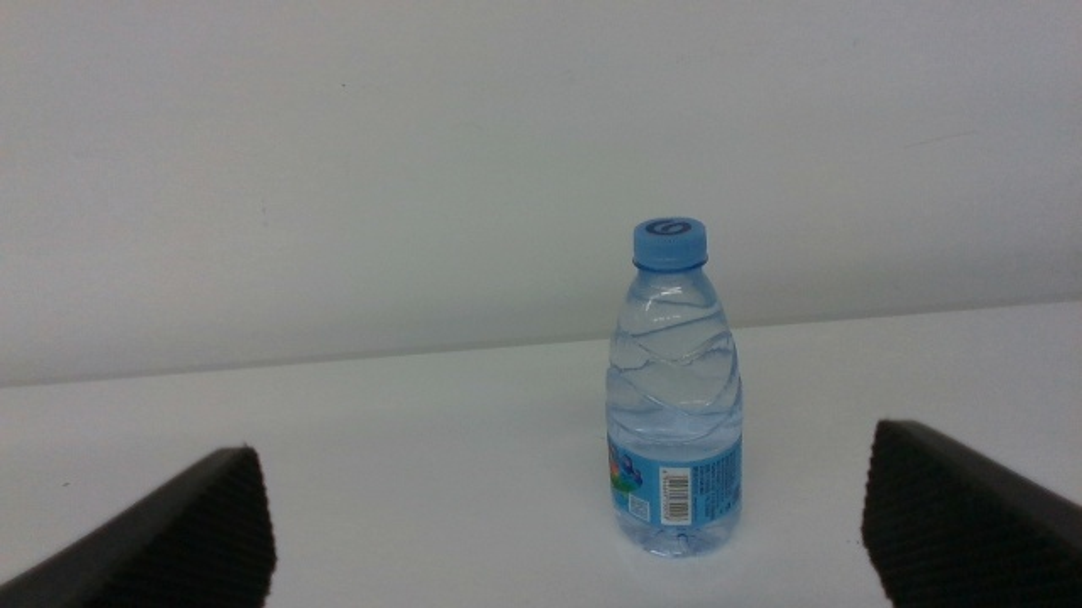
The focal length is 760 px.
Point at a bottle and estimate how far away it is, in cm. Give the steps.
Location: (673, 394)
Endpoints: (607, 387), (741, 387)
Apparent size = 741 - 607 = 134 px
Real size ≈ 5.9 cm
Distance = focal length × real size / apparent size = 760 × 5.9 / 134 = 33.5 cm
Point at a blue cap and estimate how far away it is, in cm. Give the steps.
Location: (670, 237)
Endpoints: (634, 244), (705, 244)
Apparent size = 705 - 634 = 71 px
Real size ≈ 2.9 cm
Distance = focal length × real size / apparent size = 760 × 2.9 / 71 = 31.0 cm
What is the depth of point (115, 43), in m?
0.564
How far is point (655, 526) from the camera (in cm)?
35.6
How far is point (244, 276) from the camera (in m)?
0.641
